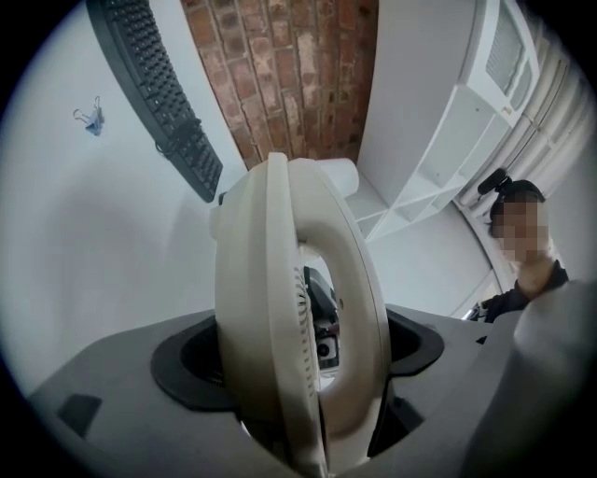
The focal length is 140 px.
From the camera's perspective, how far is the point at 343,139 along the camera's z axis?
0.481 meters

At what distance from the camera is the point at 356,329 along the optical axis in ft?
0.205

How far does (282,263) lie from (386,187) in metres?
0.499

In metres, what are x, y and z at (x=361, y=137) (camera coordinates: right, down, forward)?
(0.247, -0.416, 0.488)

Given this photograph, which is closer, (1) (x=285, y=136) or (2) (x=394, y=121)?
(2) (x=394, y=121)

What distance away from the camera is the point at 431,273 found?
0.871 meters

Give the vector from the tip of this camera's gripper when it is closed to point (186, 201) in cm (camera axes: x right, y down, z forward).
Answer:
(-20.7, -11.8, 9.2)

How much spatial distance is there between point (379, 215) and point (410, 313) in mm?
505

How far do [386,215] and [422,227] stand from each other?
922 mm

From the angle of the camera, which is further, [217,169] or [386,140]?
[386,140]

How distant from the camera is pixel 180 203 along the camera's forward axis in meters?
0.186

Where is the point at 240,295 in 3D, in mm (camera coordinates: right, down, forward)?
(-29, 27, 61)

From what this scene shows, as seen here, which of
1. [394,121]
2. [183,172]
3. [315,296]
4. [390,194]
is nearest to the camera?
[315,296]

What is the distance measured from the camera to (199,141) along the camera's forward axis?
0.698 feet

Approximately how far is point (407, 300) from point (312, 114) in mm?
1188

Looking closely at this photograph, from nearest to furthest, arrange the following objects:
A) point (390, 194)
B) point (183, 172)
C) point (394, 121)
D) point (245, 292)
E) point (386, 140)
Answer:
point (245, 292) → point (183, 172) → point (394, 121) → point (386, 140) → point (390, 194)

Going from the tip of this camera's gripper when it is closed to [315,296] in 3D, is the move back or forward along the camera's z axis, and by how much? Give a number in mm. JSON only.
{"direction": "forward", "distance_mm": 56}

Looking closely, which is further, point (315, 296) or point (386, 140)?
point (386, 140)

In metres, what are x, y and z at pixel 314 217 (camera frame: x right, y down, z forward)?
(0.007, -0.011, 0.073)

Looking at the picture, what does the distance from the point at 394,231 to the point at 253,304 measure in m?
0.868

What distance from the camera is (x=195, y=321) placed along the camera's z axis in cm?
5.7

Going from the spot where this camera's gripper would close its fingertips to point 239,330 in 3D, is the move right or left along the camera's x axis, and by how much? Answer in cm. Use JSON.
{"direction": "left", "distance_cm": 3.8}

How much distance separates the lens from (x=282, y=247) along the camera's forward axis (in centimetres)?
6.4

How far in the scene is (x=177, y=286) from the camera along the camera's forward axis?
0.146 m

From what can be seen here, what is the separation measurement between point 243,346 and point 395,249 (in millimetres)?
1180

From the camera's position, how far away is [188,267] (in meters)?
0.177

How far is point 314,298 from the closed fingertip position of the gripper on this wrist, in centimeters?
6.1
